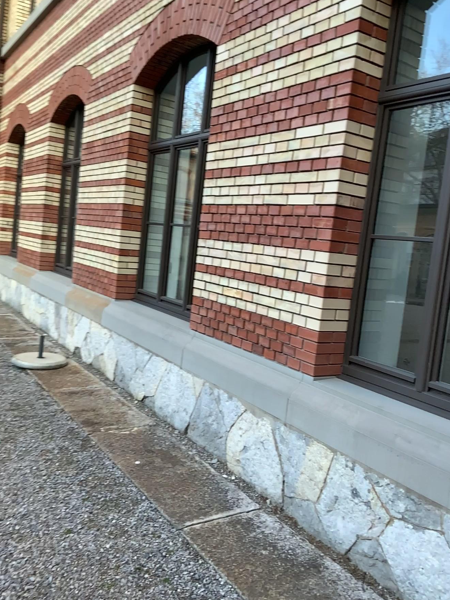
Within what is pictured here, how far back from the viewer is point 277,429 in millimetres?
3434

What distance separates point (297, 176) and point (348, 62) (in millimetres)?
739

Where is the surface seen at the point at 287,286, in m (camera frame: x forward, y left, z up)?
(3.58, -0.41, 0.09)

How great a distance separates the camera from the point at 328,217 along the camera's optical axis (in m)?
3.29

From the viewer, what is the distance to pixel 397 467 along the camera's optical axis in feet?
8.74

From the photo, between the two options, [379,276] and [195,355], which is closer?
[379,276]

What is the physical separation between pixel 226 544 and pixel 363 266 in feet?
6.09

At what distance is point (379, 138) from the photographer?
10.8 feet

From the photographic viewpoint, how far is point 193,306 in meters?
4.49

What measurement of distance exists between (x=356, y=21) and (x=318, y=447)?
8.18 feet

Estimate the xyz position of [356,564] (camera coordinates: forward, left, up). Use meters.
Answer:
(2.85, -0.68, -1.37)

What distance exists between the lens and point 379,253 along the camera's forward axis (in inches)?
139

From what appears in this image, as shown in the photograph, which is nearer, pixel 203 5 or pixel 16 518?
pixel 16 518

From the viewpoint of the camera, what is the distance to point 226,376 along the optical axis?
396 centimetres

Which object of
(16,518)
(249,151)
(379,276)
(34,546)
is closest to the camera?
(34,546)

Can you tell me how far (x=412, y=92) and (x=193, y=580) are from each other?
2816 millimetres

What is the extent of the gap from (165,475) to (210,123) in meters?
2.75

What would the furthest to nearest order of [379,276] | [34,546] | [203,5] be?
1. [203,5]
2. [379,276]
3. [34,546]

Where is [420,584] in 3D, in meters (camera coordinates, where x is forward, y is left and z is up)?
(2.51, -0.89, -1.30)

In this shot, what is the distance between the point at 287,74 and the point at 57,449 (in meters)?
3.05

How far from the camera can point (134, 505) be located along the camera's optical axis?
126 inches

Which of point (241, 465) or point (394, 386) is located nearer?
point (394, 386)

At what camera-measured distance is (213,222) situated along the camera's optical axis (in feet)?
14.1
